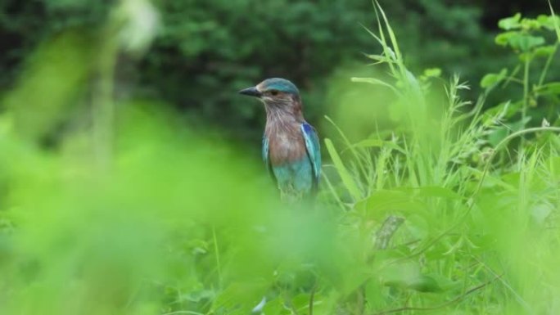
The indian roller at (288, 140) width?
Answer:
7.2 cm
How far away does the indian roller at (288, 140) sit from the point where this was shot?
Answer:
235.9 cm
